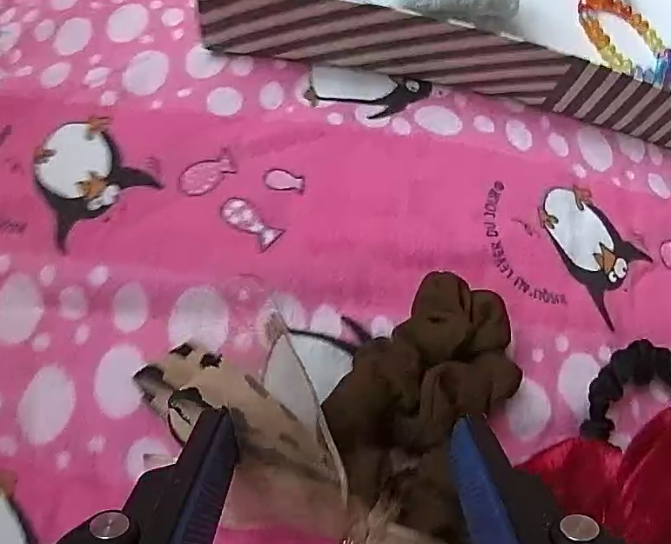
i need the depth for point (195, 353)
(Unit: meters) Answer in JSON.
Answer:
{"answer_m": 0.154}
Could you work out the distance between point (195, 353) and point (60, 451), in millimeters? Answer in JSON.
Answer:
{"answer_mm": 52}
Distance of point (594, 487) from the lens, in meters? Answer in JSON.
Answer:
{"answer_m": 0.138}
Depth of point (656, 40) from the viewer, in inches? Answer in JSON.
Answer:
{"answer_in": 9.9}
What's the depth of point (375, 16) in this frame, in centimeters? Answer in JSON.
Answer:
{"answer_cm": 17.9}
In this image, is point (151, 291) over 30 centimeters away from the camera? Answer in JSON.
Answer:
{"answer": false}
